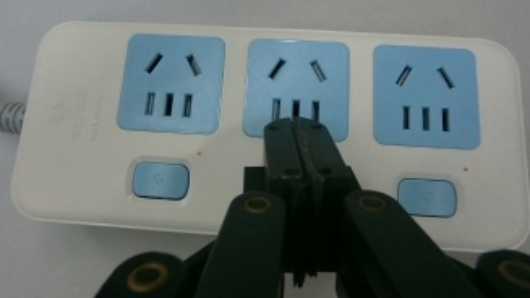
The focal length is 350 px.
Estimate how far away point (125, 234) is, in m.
0.137
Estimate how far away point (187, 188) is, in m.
0.113
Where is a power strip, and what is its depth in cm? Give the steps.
Location: (158, 96)
Edges: (27, 119), (524, 148)
Apparent size = √((524 − 27)² + (148 − 119)²) = 498 px
Physical size ≈ 16.3 cm
Distance from the camera = focal length × physical size ÷ apparent size = 350 × 16.3 ÷ 498 = 11.5 cm
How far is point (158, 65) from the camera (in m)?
0.122
